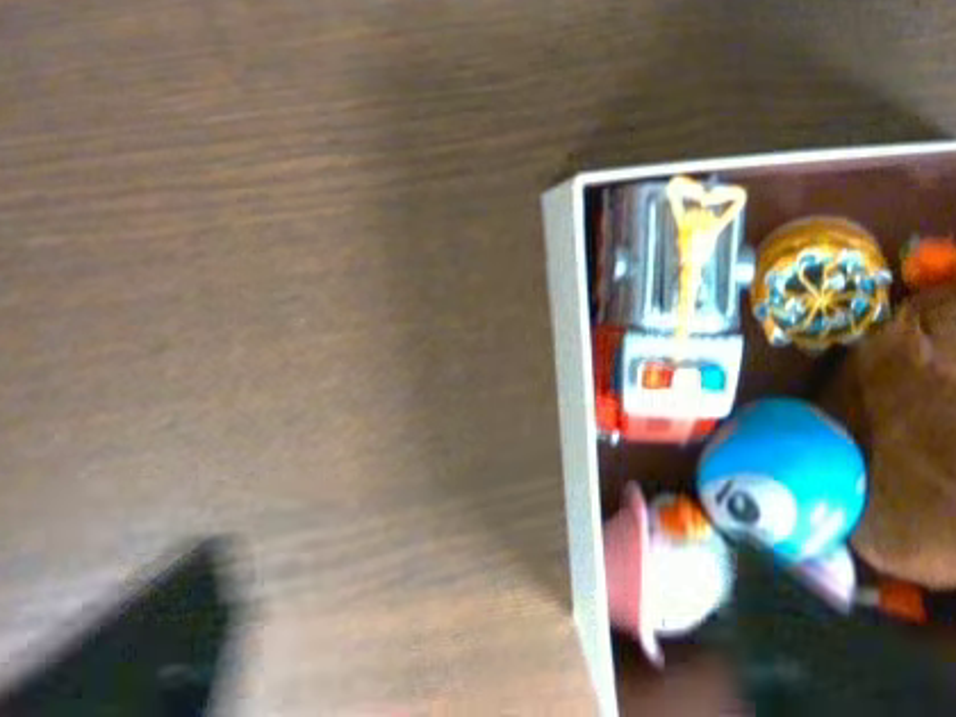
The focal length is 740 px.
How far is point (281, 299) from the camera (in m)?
0.318
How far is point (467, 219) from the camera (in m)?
0.317
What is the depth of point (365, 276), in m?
0.318
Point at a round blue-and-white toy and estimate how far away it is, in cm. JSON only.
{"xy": [784, 470], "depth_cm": 26.0}
